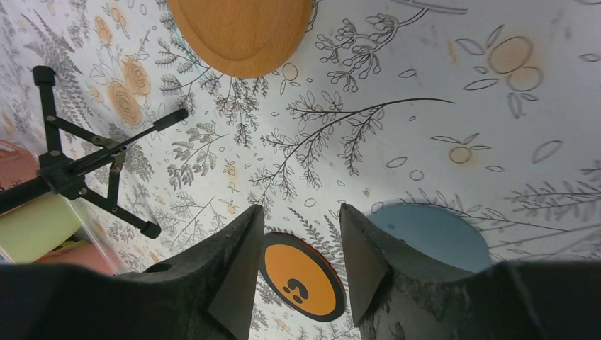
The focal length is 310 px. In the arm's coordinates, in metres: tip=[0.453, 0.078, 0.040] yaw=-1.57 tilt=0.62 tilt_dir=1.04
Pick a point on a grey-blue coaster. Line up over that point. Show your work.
Grey-blue coaster: pixel (439, 234)
Going straight down, the gripper lands at: (335, 176)
Offset right in the picture ≈ 0.060 m
Offset up in the picture ≈ -0.015 m
Picture right, in the arm's axes = (cos(yaw), sin(yaw)) = (cos(-1.57), sin(-1.57)) = (0.001, -1.000)
Picture up, in the arm's axes = (-sin(yaw), cos(yaw)) = (1.000, 0.001)
Move = offset right · picture right + offset up · picture up = 0.060 · (0.001, -1.000) + (-0.015) · (1.000, 0.001) = (-0.015, -0.060) m
New position = tip + move = (0.453, 0.078) + (-0.015, -0.060) = (0.438, 0.018) m
Length of the move = √((-0.015)² + (-0.060)²) = 0.062 m
Lined up to begin with (within 0.02 m)? 0.062 ≥ 0.02, so no
